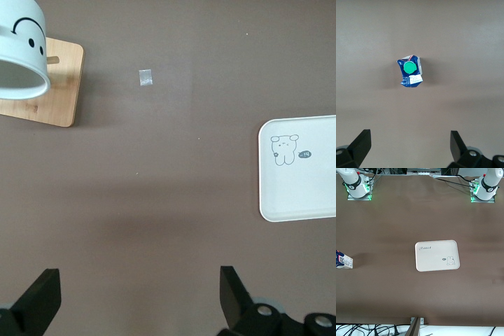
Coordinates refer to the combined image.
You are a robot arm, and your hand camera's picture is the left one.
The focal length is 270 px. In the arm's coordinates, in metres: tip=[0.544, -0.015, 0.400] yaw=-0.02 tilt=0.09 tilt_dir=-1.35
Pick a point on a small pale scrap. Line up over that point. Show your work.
Small pale scrap: at (147, 78)
Going straight down, the gripper lands at: (149, 167)
Gap right in the picture ≈ -0.002 m
Gap up in the picture ≈ 0.178 m
Picture right, in the arm's axes = (cos(yaw), sin(yaw)) = (cos(-0.02), sin(-0.02)) = (1.000, -0.020)
Picture up, in the arm's axes = (-sin(yaw), cos(yaw)) = (0.020, 1.000)
Move = gap right * picture right + gap up * picture up = -0.002 * (1.000, -0.020) + 0.178 * (0.020, 1.000) = (0.002, 0.178) m
Goal = tip + move = (0.544, -0.015) + (0.002, 0.178) = (0.546, 0.163) m
Distance to move = sqrt(0.002^2 + 0.178^2) = 0.178 m
Lined up already (within 0.02 m)? 0.178 >= 0.02, so no
